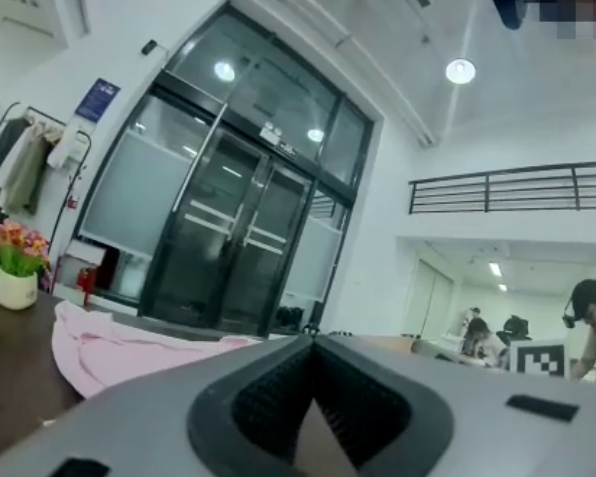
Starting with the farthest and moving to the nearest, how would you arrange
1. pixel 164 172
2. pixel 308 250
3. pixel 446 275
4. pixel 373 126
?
1. pixel 446 275
2. pixel 373 126
3. pixel 308 250
4. pixel 164 172

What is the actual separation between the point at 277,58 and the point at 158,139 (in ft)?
7.483

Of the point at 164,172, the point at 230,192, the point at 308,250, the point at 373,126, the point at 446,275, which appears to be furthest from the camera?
the point at 446,275

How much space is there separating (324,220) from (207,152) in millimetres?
2036

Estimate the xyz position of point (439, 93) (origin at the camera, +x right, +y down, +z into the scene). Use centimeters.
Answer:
(284.4, -293.0, 340.3)

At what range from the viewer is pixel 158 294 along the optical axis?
2.241 meters

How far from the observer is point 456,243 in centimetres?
350.6

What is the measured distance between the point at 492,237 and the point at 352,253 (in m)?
2.283

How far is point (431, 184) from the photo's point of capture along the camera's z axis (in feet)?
12.918

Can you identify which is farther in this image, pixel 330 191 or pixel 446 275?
pixel 446 275

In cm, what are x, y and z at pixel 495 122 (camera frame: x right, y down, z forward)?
(399.0, -232.3, 312.0)

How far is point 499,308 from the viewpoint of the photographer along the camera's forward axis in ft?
16.396

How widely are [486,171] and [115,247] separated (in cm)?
563.6

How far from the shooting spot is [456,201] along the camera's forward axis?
11.261ft

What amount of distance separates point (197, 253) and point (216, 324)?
934 mm

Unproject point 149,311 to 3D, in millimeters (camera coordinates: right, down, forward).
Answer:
(-1676, 840, 2180)

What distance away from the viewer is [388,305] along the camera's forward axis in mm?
4067

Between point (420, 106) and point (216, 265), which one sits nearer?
point (216, 265)

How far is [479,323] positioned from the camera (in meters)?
1.904

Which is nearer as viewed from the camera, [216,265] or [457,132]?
[216,265]

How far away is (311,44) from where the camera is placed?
277.7 centimetres

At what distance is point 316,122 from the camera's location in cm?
336.0

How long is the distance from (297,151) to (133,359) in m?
3.059
